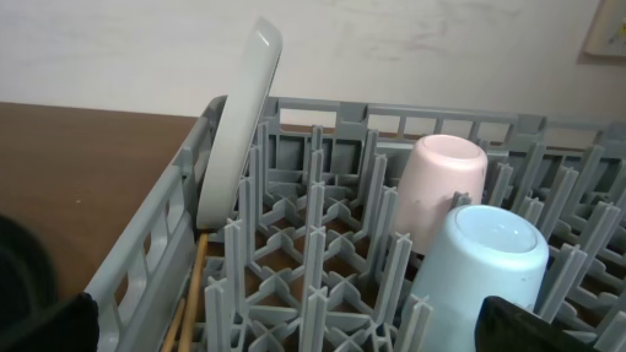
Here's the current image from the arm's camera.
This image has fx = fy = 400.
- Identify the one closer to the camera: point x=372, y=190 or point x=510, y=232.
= point x=510, y=232
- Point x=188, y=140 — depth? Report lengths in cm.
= 33.1
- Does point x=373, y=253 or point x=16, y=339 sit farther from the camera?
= point x=373, y=253
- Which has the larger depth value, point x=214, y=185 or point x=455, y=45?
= point x=455, y=45
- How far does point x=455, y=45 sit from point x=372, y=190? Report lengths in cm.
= 35.6
